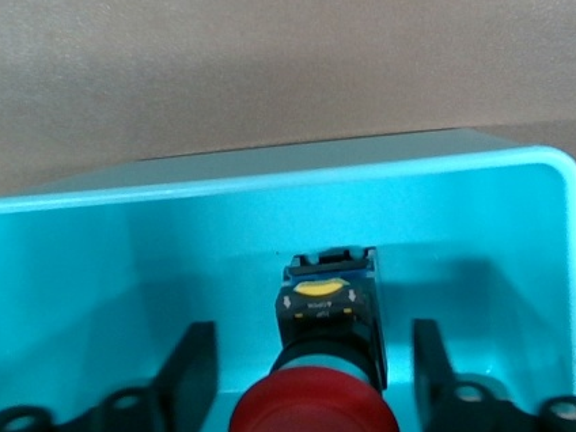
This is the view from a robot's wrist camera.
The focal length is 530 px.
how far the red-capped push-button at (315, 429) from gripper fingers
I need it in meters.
Roughly 0.058 meters.
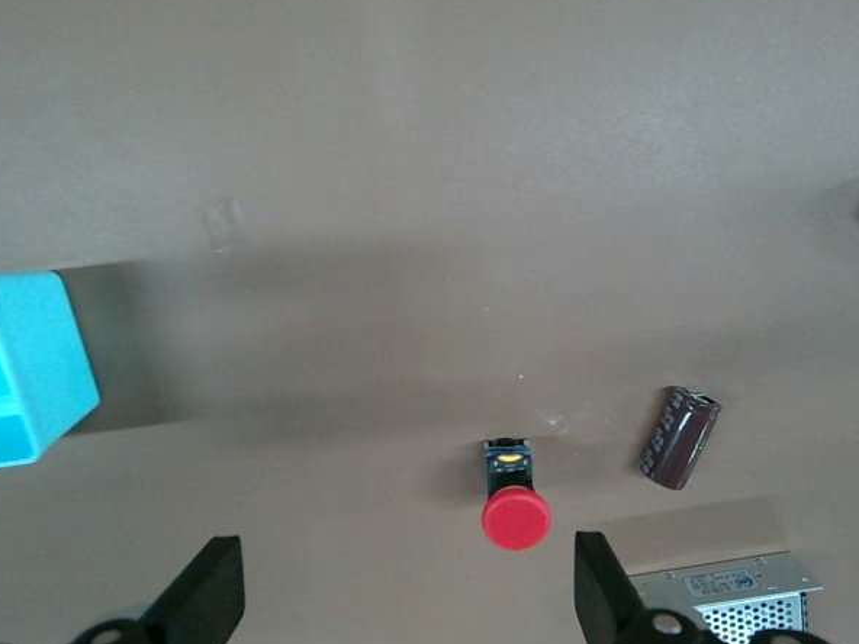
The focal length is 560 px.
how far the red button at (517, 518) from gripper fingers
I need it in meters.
Roughly 0.161 meters.
